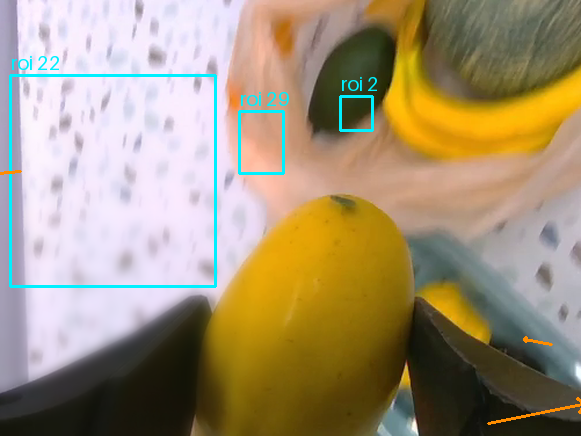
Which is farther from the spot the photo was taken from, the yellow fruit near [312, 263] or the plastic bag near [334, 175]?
the plastic bag

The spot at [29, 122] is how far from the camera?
55.8 cm

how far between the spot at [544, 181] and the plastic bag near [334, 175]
14.3 cm

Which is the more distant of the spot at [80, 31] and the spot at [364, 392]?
the spot at [80, 31]

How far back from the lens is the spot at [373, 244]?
12.1 cm

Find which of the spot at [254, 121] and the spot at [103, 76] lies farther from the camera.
the spot at [103, 76]

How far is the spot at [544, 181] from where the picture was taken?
24.6 cm

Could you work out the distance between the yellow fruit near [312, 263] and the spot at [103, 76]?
48.4 cm

